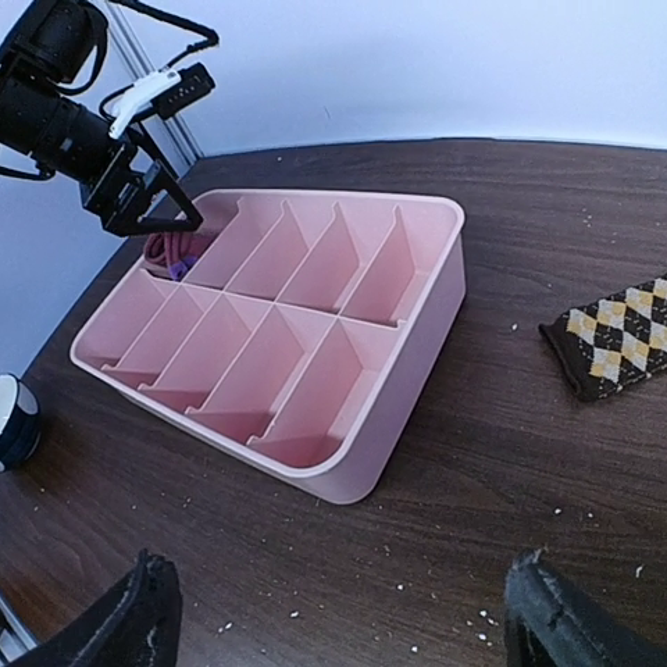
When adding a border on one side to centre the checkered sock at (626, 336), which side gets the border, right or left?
right
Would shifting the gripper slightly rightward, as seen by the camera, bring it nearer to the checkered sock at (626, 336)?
yes
